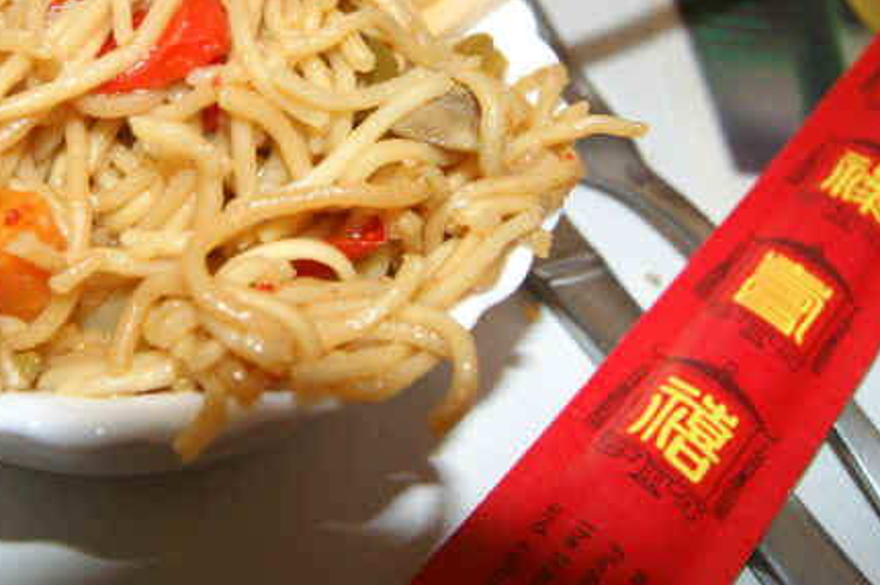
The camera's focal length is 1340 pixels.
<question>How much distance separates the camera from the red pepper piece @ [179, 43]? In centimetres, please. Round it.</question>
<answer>18 cm.</answer>
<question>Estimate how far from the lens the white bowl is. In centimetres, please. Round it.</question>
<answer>15 cm.</answer>
